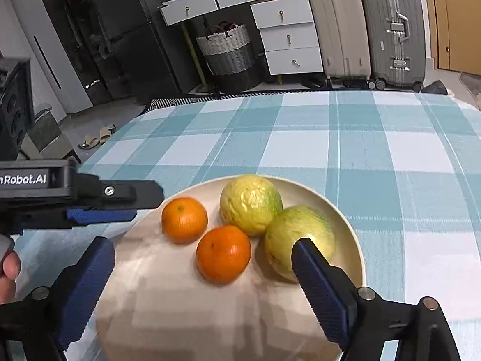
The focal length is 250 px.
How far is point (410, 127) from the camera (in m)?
0.247
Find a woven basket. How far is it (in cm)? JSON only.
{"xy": [228, 54], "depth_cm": 160.8}
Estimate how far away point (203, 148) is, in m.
0.369
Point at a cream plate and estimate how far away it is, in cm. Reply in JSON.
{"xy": [191, 352], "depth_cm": 15.2}
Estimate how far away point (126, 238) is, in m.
0.229
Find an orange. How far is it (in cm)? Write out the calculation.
Location: (223, 253)
Endpoints: (202, 236), (242, 272)
Size in pixels = sqrt((242 - 202)**2 + (272 - 236)**2) = 54 px
True size ~ 4.1 cm
Distance from the camera = focal length * true size / size in pixels = 250 * 4.1 / 54 = 19.0 cm
